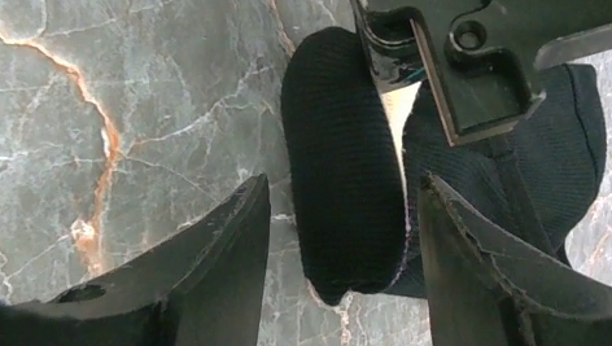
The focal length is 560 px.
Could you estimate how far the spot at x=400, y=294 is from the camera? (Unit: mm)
Maybe 202 mm.
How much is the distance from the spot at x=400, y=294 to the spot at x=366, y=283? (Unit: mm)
Straight line: 55 mm.
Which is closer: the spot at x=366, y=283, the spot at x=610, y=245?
The closer one is the spot at x=366, y=283.
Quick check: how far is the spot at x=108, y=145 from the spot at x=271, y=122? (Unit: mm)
Roughly 49 mm in a straight line.
